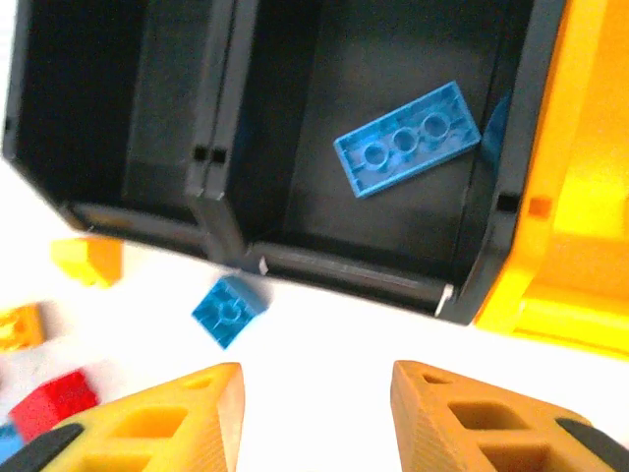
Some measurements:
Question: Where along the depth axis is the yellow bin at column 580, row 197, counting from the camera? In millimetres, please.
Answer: Looking through the camera, the yellow bin at column 580, row 197 is about 190 mm away.

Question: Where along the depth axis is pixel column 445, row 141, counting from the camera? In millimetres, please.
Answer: Looking through the camera, pixel column 445, row 141 is about 190 mm away.

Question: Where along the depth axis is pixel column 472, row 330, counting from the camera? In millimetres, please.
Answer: Looking through the camera, pixel column 472, row 330 is about 210 mm away.

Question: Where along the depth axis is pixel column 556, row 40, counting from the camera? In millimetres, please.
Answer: Looking through the camera, pixel column 556, row 40 is about 127 mm away.

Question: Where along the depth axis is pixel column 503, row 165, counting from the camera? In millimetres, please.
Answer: Looking through the camera, pixel column 503, row 165 is about 131 mm away.

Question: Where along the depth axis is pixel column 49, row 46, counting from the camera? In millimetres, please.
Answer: Looking through the camera, pixel column 49, row 46 is about 200 mm away.

